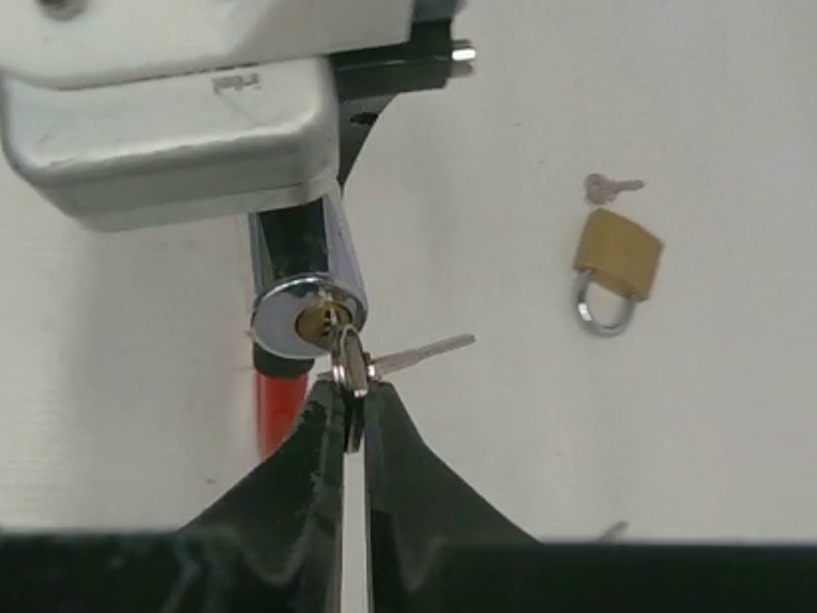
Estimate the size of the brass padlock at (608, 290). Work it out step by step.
Actual size ≈ 7.1 cm
Edges: (595, 334), (629, 220)
Apparent size = √((629 - 595)² + (334 - 220)²) = 119 px
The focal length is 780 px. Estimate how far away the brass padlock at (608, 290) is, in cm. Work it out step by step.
Distance from the camera = focal length · actual size / apparent size = 780 · 7.1 / 119 = 46.5 cm
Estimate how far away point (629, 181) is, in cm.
48.8
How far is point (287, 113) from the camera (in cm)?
9.4
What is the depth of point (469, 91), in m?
0.463
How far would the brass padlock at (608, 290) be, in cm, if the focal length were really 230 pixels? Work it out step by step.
Distance from the camera = focal length · actual size / apparent size = 230 · 7.1 / 119 = 13.7 cm
